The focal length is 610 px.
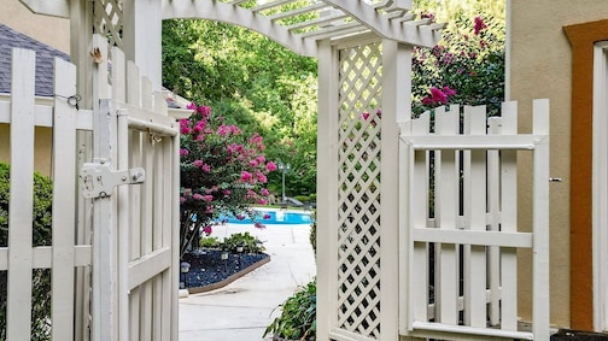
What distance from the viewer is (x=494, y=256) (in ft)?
15.9

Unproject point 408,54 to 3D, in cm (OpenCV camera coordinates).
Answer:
(73, -81, 430)

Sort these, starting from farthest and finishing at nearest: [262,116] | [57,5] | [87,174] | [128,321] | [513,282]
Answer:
[262,116] > [513,282] > [57,5] > [128,321] > [87,174]

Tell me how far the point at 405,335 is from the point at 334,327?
0.66 m

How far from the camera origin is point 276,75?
2181cm

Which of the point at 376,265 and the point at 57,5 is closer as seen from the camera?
the point at 57,5

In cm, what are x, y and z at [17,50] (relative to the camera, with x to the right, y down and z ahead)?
(-94, -40, 198)

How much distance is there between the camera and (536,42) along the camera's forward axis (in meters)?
4.89

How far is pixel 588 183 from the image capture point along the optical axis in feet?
14.9

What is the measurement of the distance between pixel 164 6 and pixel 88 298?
6.78 feet

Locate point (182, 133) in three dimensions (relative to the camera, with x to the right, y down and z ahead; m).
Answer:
(-1.82, -0.56, 9.12)

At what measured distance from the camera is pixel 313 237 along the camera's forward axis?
319 inches

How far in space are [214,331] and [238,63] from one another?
1326 cm

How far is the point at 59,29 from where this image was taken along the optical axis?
809 cm

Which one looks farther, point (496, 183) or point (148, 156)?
point (496, 183)

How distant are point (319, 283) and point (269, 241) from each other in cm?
839

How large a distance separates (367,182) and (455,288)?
3.05ft

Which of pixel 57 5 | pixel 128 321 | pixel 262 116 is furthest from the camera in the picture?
pixel 262 116

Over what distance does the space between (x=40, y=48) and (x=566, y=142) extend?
5.77m

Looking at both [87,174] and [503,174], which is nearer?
[87,174]

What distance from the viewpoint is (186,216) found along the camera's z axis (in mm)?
9195

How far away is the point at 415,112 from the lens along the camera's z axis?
5.95m

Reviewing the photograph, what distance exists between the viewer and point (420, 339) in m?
4.15
